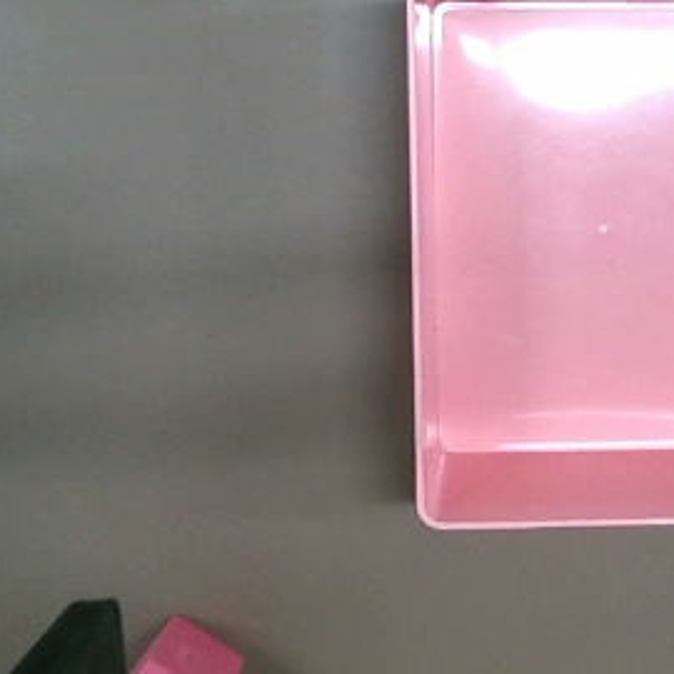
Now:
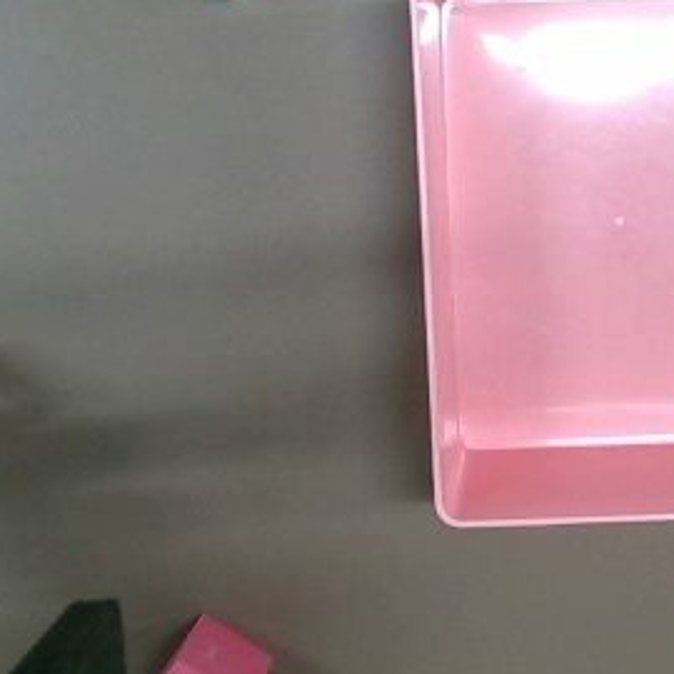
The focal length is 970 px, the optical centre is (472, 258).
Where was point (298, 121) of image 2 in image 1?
[286, 119]
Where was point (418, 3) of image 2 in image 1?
[413, 6]
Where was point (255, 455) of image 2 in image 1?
[233, 454]
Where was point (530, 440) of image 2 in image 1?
[509, 444]
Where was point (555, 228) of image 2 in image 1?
[540, 233]
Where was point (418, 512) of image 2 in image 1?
[397, 514]
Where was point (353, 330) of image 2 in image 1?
[335, 331]
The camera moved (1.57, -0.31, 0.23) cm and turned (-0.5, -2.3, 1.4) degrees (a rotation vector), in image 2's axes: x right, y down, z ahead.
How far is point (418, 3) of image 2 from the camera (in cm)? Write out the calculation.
Match in image 1: (413, 6)
Lens distortion: small
With the camera's turn undone = (413, 6) rotated by (0.5, 2.3, -1.4) degrees = (446, -2)
Parallax in x = 446 - 418 = 28 px
Pixels from centre = 446 - 472 = -26 px
Depth = (focal length · move right - pixels from centre · move ahead) / parallax = (970 · 1.57 - (-26) · 0.23) / 28 = (1522.9 - (-5.98)) / 28 = 1528.88 / 28 = 54.6 cm
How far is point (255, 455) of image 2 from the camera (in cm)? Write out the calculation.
Match in image 1: (233, 454)
Lens distortion: small
With the camera's turn undone = (233, 454) rotated by (0.5, 2.3, -1.4) degrees = (279, 449)
Parallax in x = 279 - 255 = 24 px
Pixels from centre = 279 - 472 = -193 px
Depth = (focal length · move right - pixels from centre · move ahead) / parallax = (970 · 1.57 - (-193) · 0.23) / 24 = (1522.9 - (-44.39)) / 24 = 1567.29 / 24 = 65.3 cm
